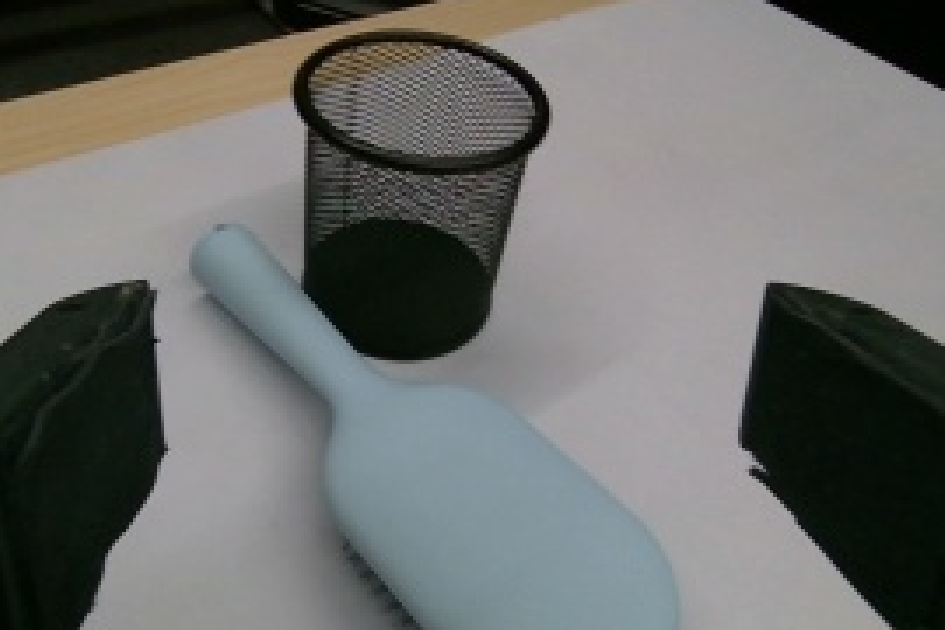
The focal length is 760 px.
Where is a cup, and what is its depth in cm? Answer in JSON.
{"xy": [418, 183], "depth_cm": 24.6}
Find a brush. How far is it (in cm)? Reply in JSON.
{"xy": [488, 551], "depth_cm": 21.2}
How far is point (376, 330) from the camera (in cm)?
30.2
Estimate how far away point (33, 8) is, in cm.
174.1
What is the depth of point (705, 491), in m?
0.28
